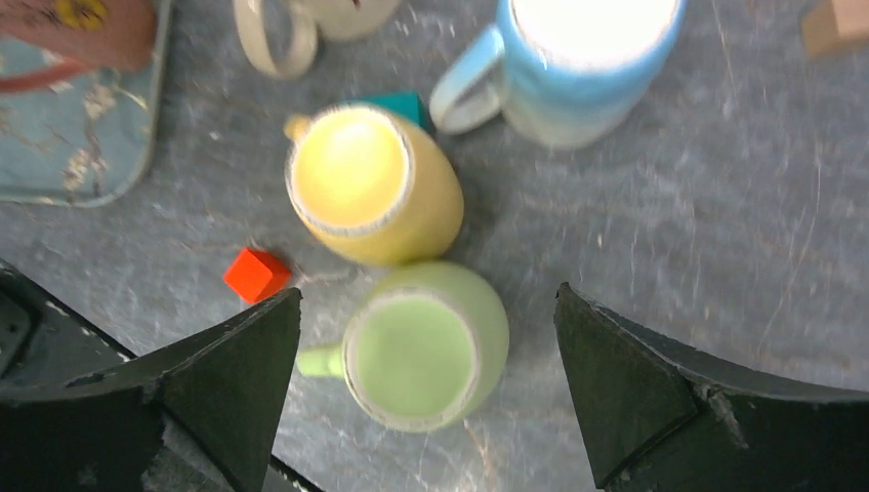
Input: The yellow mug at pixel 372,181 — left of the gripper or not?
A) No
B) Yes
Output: B)
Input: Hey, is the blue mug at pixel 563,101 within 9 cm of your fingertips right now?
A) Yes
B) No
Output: B)
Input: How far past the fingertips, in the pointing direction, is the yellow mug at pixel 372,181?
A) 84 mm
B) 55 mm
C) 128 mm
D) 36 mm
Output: B)
